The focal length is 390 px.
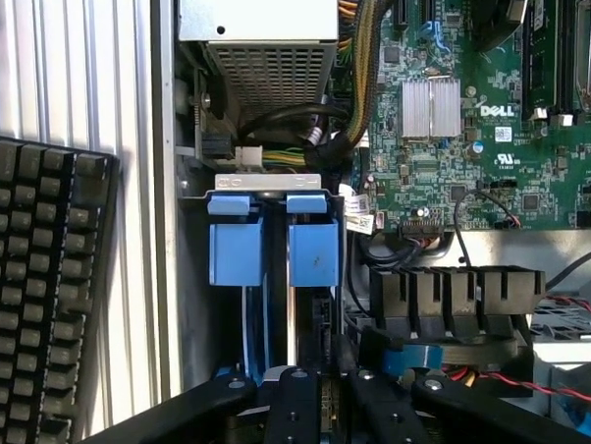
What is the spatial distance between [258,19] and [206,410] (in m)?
0.14

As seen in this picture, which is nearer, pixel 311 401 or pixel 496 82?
pixel 311 401

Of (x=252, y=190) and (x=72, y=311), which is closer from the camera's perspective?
(x=252, y=190)

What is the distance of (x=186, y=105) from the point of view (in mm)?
172

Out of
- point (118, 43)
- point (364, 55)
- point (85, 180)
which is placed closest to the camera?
point (364, 55)

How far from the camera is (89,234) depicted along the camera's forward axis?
0.958ft

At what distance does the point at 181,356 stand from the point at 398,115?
235mm

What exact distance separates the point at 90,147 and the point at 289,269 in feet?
0.80

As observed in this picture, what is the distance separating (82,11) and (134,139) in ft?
0.37

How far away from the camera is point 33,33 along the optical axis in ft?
1.04

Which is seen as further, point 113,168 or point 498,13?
point 113,168

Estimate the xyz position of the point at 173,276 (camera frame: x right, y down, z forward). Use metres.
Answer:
(-0.047, 0.021, 0.150)

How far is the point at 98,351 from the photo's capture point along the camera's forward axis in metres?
0.33

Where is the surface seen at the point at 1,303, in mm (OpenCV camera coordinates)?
(-225, 62, 291)

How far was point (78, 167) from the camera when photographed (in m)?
0.29

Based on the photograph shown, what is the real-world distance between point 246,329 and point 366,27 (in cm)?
17.6

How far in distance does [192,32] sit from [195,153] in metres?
0.05

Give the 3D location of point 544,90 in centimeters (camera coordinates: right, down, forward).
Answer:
(18.1, -9.5, 27.9)

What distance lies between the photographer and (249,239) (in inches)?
6.46

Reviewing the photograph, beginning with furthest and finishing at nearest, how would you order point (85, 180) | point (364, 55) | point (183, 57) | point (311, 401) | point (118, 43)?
point (118, 43), point (85, 180), point (364, 55), point (183, 57), point (311, 401)

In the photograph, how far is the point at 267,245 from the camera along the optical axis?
0.18 metres

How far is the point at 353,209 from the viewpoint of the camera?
0.787 ft

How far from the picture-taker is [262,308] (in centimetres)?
20.0
